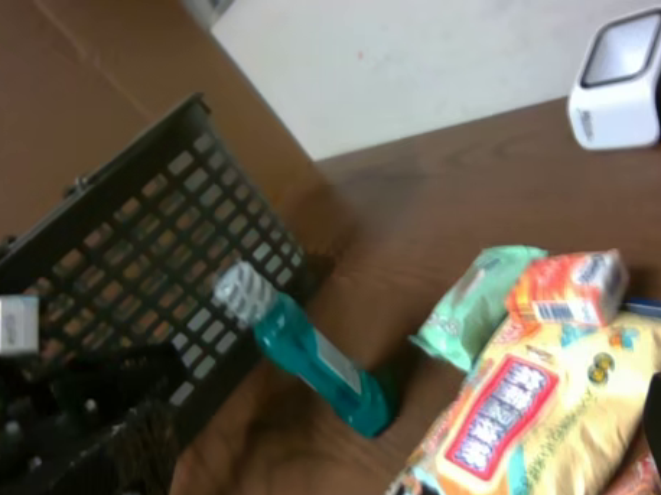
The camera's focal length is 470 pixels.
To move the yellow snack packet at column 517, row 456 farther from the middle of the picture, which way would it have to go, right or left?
right
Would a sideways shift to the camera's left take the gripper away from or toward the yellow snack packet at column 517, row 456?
away from
